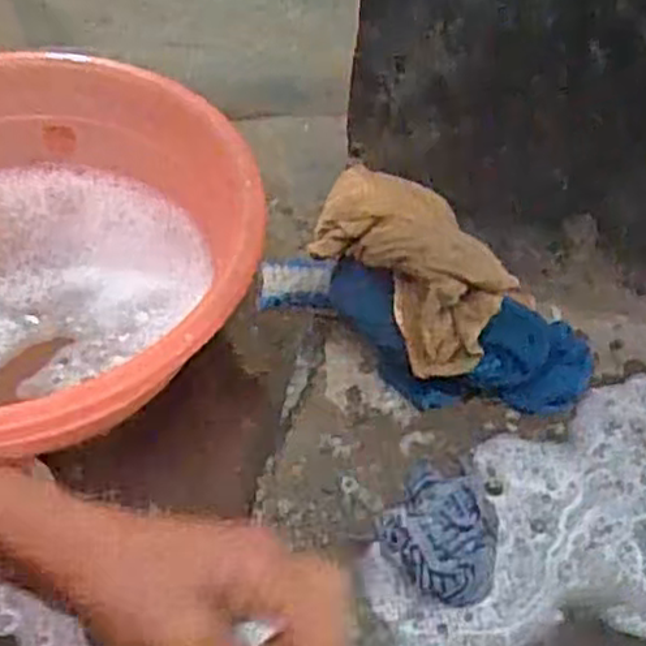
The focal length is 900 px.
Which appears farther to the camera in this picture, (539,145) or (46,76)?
(46,76)

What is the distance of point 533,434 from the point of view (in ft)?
2.082

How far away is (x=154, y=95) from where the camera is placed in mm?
871

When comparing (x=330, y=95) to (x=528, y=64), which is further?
(x=330, y=95)

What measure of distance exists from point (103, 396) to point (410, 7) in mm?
350

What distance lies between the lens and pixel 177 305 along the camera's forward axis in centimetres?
81.9

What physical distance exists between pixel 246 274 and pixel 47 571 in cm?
38.1

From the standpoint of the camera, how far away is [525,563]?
565 millimetres

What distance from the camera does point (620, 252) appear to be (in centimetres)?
68.1

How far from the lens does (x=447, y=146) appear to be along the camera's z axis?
0.634 m

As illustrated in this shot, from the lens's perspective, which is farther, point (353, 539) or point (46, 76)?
point (46, 76)

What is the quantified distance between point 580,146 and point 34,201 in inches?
22.56

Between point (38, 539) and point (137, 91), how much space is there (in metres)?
0.614

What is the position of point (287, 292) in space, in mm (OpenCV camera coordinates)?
(-28, -25, 709)

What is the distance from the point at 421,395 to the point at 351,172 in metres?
0.172

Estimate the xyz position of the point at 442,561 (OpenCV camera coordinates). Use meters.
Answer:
(0.070, 0.138, 0.532)

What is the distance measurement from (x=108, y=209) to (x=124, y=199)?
2.9cm

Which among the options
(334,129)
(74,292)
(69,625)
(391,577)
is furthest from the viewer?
(334,129)

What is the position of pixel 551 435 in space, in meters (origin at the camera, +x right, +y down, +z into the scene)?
(0.161, 0.079, 0.635)

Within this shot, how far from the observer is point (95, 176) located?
949 millimetres

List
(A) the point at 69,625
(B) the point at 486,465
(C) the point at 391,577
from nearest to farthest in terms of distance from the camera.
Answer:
(C) the point at 391,577 < (B) the point at 486,465 < (A) the point at 69,625

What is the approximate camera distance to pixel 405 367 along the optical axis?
0.654 metres

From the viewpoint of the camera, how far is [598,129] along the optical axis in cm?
59.9
